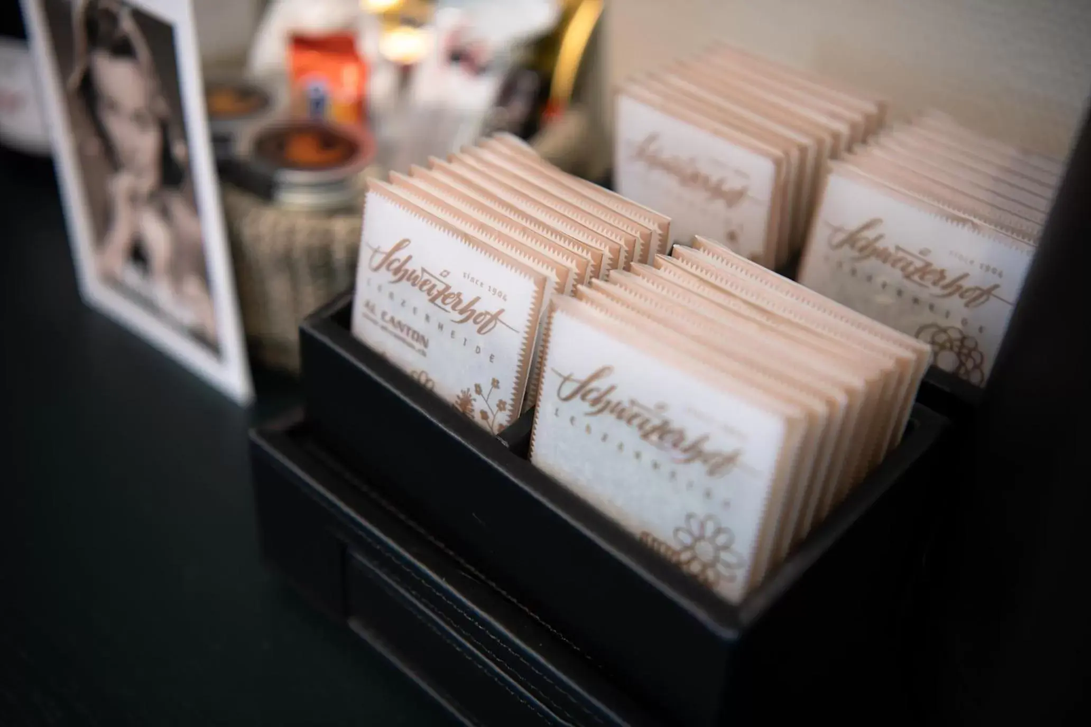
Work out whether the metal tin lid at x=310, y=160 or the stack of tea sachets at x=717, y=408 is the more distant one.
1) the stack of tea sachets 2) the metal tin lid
2
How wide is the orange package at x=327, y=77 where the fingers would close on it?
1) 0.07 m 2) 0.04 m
2
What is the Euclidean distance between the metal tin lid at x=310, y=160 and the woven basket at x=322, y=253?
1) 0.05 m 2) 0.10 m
1
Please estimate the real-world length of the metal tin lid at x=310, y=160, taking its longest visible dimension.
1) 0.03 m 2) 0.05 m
2
